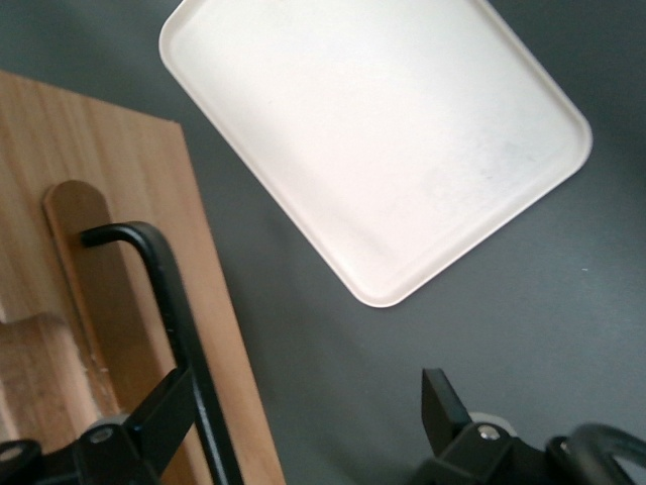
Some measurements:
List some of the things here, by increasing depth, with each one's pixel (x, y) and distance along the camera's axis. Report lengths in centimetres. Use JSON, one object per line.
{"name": "black metal handle", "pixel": [154, 251], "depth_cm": 15.3}
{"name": "wooden board", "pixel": [49, 136], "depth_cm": 16.2}
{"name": "white plastic tray", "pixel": [398, 136], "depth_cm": 38.8}

